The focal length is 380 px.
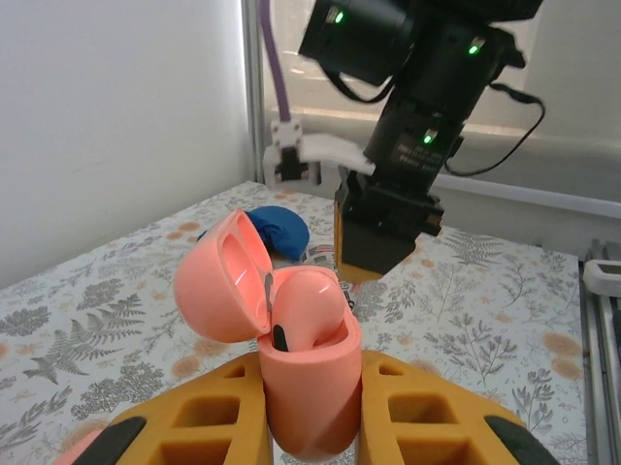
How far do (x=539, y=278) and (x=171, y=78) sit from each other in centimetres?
73.6

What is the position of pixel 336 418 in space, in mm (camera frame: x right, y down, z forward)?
(6, 36, 73)

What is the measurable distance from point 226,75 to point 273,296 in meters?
0.869

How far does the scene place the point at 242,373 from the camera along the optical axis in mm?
82

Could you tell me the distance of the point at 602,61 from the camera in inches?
24.14

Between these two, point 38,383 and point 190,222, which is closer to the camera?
point 38,383

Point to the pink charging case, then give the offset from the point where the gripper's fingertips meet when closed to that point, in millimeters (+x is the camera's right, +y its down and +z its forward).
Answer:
(309, 412), offset (-1, -1, -22)

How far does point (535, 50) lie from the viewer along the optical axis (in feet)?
2.131

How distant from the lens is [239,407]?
0.218 feet

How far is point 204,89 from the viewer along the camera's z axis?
0.812m

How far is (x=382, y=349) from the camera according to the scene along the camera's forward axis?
1.439ft

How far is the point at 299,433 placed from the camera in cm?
7.3

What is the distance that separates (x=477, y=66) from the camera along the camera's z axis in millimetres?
238

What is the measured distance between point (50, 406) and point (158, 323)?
0.451 ft

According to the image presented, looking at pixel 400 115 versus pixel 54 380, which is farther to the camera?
pixel 54 380

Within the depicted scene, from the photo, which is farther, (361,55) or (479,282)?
(479,282)

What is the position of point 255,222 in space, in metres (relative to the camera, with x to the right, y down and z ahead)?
(-0.082, -0.017, 0.620)

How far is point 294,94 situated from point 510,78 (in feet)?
1.512
